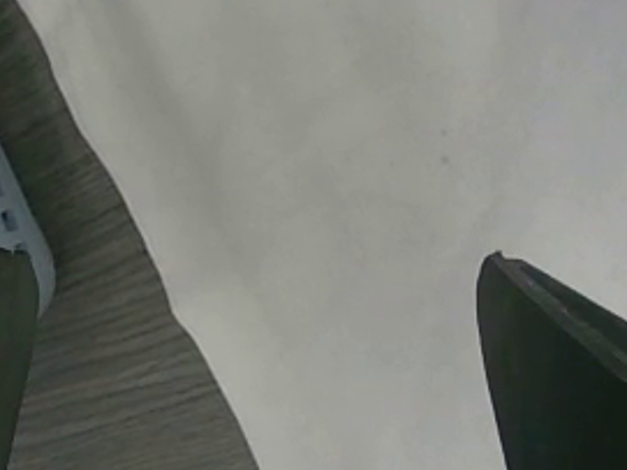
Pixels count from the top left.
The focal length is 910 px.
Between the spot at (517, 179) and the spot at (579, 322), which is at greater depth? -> Of the spot at (517, 179) and the spot at (579, 322), the more distant from the viewpoint is the spot at (517, 179).
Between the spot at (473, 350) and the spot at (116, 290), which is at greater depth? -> Of the spot at (473, 350) and the spot at (116, 290), the more distant from the viewpoint is the spot at (116, 290).
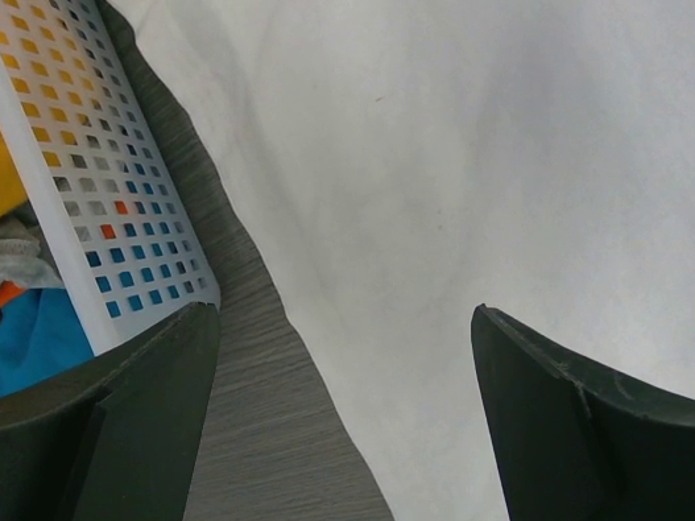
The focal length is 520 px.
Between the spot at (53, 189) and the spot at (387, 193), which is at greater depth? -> Of the spot at (53, 189) and the spot at (387, 193), the more distant from the viewpoint is the spot at (387, 193).
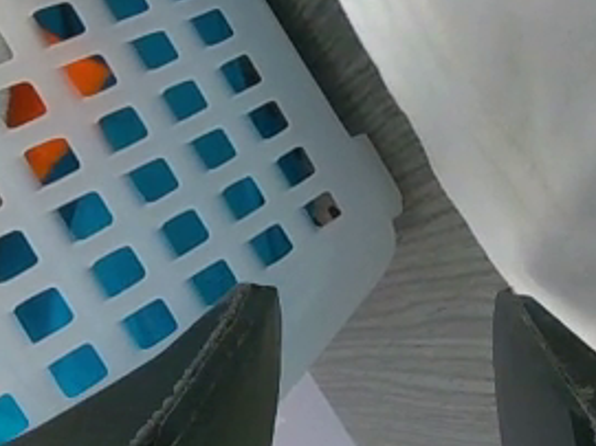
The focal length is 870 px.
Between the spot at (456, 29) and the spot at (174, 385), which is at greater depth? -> Of the spot at (456, 29) and the spot at (174, 385), the more distant from the viewpoint is the spot at (456, 29).
